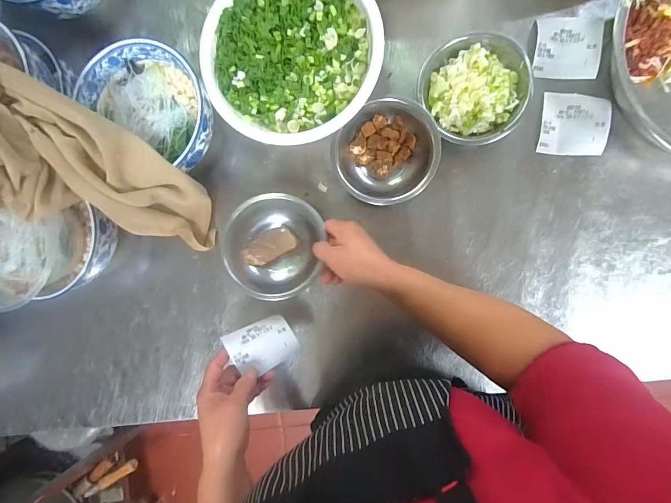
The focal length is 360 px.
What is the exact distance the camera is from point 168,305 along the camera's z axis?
0.524 meters

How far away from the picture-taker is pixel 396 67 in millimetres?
473

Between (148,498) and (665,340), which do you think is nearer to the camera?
(665,340)

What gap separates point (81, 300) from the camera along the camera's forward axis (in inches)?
21.16

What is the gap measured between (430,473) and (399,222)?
323mm

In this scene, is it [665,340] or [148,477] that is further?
[148,477]

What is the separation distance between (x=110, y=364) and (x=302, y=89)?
1.577ft

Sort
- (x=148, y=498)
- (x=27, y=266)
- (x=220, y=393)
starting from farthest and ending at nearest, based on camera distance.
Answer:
(x=148, y=498) → (x=27, y=266) → (x=220, y=393)

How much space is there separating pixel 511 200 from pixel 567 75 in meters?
0.163

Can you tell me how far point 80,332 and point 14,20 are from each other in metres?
0.512

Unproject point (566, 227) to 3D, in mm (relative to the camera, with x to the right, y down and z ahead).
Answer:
(294, -31, 450)

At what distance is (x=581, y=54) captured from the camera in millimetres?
435

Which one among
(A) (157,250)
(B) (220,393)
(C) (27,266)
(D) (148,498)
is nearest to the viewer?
(B) (220,393)

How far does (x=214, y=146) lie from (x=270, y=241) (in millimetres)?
174

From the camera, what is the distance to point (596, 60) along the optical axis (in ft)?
1.410

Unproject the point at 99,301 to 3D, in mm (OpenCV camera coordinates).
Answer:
(-347, 74, 536)

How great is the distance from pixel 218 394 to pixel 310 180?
11.36 inches

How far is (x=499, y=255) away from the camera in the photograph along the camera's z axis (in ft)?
1.512

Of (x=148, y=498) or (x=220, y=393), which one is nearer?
(x=220, y=393)

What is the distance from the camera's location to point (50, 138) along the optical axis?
40.6 centimetres

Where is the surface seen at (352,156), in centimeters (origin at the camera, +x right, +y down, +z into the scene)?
(2.3, -12.5, 47.5)

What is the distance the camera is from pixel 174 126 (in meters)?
0.451

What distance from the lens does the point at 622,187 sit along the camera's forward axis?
1.428 ft
